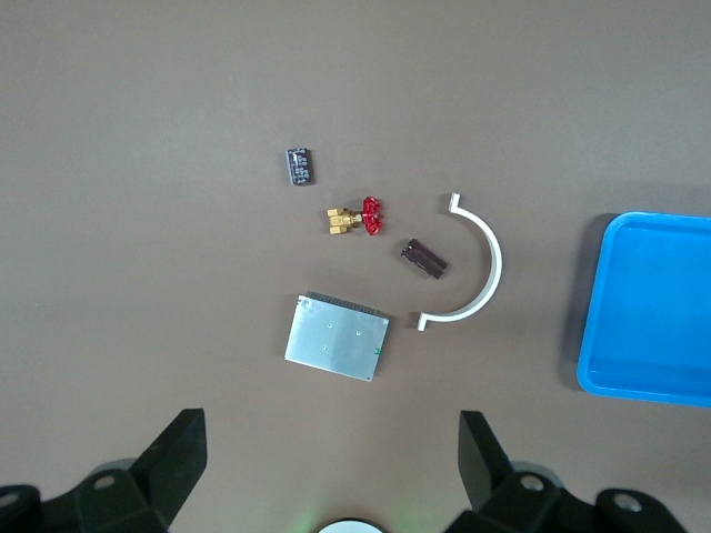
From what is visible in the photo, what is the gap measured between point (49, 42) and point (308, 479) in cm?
74.3

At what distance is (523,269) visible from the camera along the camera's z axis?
613 millimetres

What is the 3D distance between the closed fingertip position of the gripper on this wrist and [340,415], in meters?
0.530

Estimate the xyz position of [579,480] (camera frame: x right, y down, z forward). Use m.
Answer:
(0.345, 0.327, 0.668)

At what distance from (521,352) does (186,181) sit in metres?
0.549

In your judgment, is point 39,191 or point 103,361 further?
point 103,361

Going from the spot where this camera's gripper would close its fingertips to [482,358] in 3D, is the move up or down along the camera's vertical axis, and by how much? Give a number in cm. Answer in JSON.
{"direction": "down", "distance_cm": 6.7}

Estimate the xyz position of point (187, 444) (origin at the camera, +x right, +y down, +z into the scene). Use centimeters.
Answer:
(-5.4, 5.4, 13.4)

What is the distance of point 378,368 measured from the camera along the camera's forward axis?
651 mm

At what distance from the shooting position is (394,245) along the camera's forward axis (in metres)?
0.617

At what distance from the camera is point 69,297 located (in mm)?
655

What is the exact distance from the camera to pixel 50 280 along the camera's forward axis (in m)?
0.652

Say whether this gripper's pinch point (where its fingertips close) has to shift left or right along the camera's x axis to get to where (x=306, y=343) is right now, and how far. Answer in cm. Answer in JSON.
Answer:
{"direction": "left", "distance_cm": 6.5}

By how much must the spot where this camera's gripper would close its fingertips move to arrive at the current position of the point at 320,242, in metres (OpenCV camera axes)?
(-0.045, -0.103, 0.457)

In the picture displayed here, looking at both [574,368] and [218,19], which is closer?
[218,19]

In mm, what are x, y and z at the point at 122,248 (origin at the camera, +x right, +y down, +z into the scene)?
(-352, -34, 637)

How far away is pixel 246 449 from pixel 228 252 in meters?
0.318

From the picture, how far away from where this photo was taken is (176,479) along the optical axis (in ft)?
0.418

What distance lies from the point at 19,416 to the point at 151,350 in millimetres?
260

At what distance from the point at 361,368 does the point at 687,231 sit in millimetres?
489

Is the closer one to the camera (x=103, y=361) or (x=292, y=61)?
(x=292, y=61)

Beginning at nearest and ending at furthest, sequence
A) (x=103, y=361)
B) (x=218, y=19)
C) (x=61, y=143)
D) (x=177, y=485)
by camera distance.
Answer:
(x=177, y=485) < (x=218, y=19) < (x=61, y=143) < (x=103, y=361)

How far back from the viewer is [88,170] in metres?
0.619

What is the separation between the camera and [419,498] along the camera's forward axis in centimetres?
68.7

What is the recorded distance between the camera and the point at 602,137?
0.576 m

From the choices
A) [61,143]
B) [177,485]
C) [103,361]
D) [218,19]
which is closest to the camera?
[177,485]

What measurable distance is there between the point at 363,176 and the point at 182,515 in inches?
24.88
